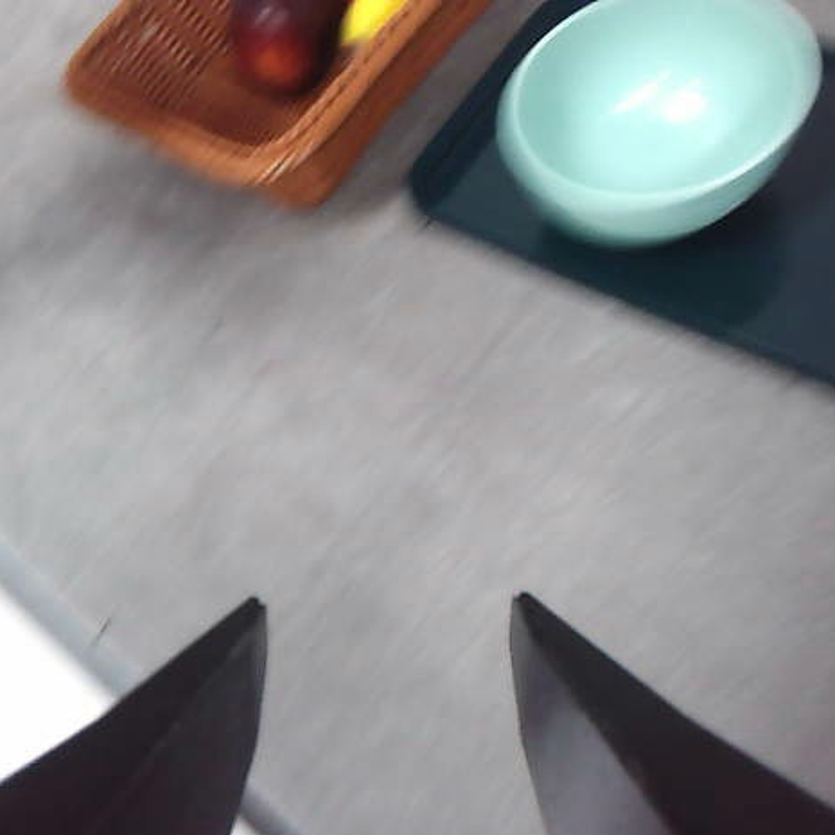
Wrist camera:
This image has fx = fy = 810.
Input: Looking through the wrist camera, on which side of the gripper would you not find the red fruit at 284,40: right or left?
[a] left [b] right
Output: b
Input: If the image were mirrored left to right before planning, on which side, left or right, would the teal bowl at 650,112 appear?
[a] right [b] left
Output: b
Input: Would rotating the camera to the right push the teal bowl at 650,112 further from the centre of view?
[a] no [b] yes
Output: a
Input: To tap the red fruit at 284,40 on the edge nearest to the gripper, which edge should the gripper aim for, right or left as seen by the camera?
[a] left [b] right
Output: b
